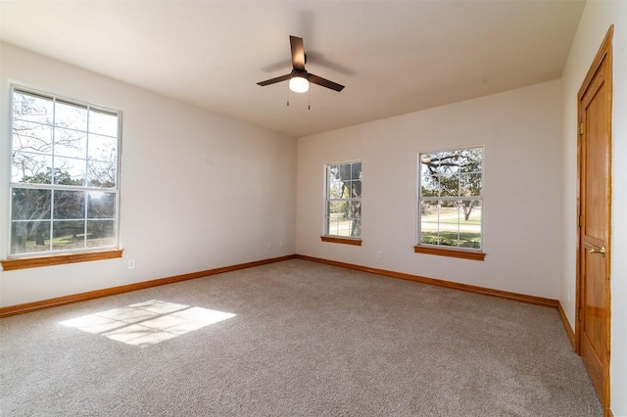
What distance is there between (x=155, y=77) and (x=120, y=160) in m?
1.18

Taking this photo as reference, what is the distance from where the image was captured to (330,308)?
128 inches

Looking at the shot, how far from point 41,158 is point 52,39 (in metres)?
1.27

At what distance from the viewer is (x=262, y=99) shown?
4.14 m

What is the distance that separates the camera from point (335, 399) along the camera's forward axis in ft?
5.58

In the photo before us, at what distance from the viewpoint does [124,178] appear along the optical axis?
3.76 metres

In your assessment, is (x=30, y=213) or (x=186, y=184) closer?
(x=30, y=213)

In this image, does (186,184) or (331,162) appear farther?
(331,162)

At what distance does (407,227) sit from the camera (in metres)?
4.65

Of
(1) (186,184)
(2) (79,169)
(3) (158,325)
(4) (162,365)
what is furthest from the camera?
(1) (186,184)

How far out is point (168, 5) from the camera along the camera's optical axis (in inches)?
88.4

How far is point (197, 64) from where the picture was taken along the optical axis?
315 centimetres

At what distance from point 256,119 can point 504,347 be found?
4763mm

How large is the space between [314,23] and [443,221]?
3333mm

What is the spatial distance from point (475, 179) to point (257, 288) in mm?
3550

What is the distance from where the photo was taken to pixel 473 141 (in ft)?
13.1

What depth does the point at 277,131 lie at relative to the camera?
19.2ft

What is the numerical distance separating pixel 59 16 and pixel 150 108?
159cm

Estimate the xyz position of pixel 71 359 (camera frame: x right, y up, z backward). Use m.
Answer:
(-1.84, -1.15, -2.11)

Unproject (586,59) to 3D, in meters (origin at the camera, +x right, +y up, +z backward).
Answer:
(2.13, 1.17, -2.18)

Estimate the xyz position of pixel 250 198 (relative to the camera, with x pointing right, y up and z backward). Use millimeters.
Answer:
(-1235, 201, -5449)

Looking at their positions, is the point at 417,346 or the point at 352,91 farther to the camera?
the point at 352,91

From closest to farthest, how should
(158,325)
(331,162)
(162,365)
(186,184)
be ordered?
(162,365) < (158,325) < (186,184) < (331,162)
